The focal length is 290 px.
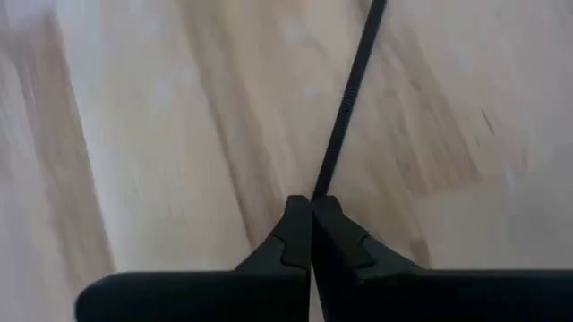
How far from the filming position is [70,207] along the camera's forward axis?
11.4cm

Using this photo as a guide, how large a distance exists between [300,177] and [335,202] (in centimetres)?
1.4

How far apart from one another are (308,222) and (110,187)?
7.8 cm

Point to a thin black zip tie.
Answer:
(348, 99)

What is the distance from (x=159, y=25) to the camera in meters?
0.102

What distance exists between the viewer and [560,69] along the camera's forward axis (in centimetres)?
7.2

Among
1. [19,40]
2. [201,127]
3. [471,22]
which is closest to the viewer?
[471,22]

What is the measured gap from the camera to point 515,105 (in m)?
0.075

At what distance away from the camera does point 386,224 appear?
8.3 cm

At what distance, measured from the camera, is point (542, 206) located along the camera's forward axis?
7.3 cm

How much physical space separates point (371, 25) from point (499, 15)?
32 millimetres

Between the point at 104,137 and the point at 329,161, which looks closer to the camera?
the point at 329,161

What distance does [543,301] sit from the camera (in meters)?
0.034

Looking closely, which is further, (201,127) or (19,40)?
(19,40)

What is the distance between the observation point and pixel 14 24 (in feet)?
0.392

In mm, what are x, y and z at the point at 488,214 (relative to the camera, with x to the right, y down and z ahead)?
(55, 14, 77)

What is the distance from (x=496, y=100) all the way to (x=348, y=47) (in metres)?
0.042

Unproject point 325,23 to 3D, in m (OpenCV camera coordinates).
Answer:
(0.013, -0.042, 0.087)
